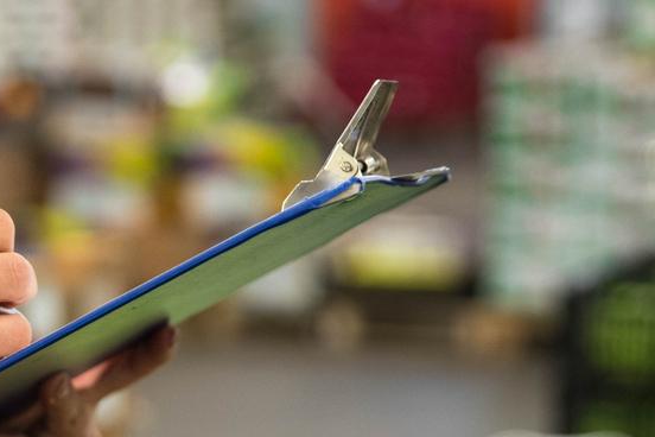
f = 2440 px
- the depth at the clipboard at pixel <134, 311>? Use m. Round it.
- The camera is 0.96 m from the clipboard at pixel <134, 311>.
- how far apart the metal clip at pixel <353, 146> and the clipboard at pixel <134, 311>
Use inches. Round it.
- Estimated: 4 in.
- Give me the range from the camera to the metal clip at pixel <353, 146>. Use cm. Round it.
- About 93 cm.
